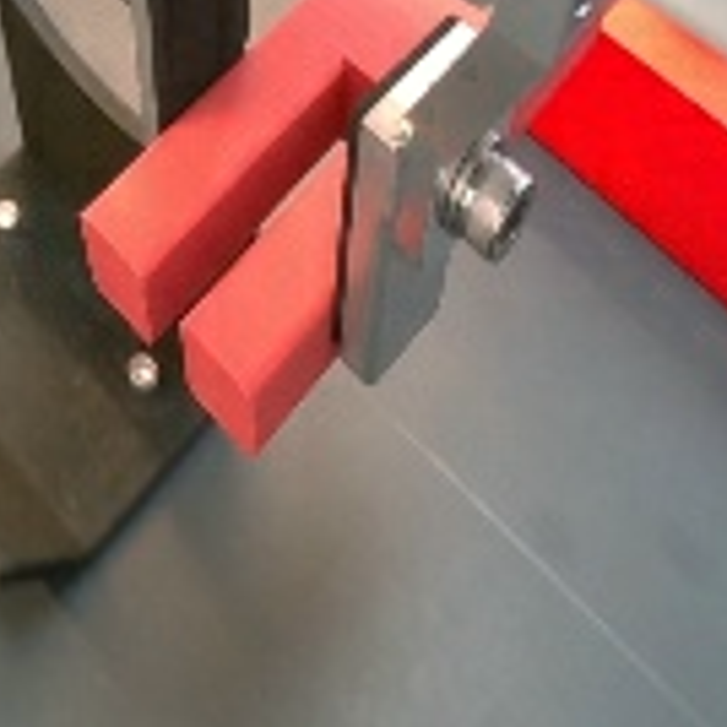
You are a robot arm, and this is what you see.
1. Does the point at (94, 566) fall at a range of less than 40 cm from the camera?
Yes
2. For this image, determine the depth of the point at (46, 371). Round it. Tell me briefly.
The depth is 28 cm.
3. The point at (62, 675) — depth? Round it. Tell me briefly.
Estimated at 24 cm.
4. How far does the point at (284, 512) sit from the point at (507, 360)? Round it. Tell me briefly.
About 9 cm, straight-line.
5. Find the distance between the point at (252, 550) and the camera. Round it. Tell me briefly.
Depth: 27 cm.
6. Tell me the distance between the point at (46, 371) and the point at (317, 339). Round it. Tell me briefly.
It's about 17 cm.
